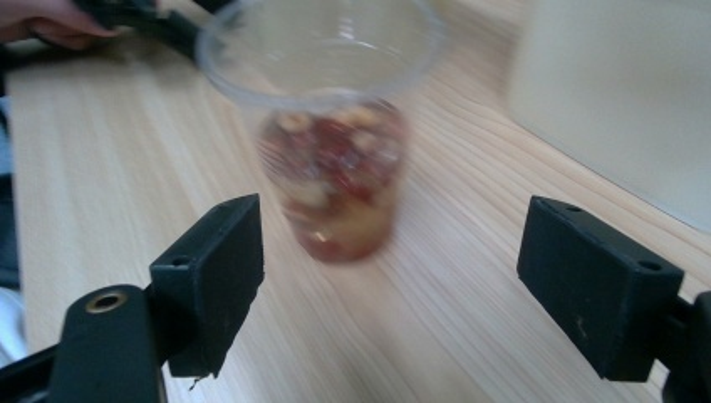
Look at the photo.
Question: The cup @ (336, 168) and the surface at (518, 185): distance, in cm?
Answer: About 11.4 cm

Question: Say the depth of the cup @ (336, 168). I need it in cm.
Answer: About 11.5 cm

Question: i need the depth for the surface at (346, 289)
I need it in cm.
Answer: About 15.5 cm

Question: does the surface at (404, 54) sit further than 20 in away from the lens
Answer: No

